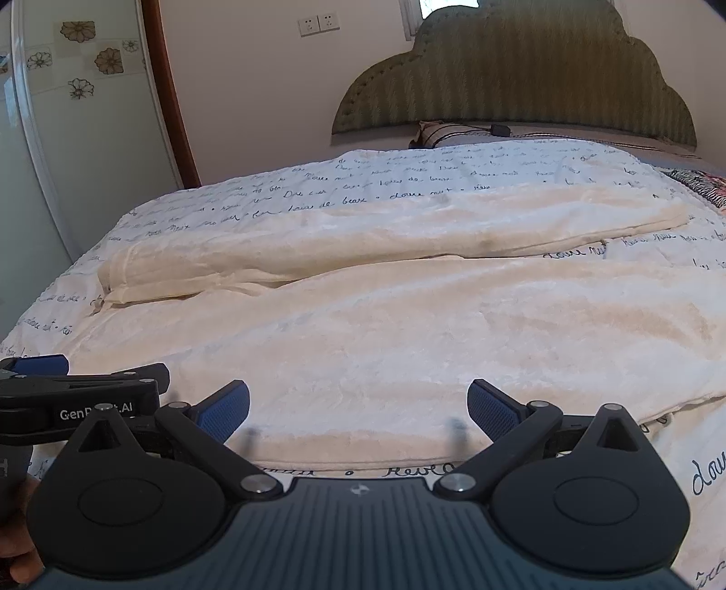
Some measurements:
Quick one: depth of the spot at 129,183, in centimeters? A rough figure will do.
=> I'd estimate 109cm.
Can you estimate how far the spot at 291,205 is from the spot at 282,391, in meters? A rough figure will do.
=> That's roughly 0.37m.
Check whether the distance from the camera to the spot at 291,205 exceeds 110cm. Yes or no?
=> no
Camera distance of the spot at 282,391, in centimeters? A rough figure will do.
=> Roughly 22cm from the viewpoint.
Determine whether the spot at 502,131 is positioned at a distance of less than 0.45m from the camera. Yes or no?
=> no
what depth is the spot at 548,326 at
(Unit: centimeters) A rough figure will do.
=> Its depth is about 22cm.
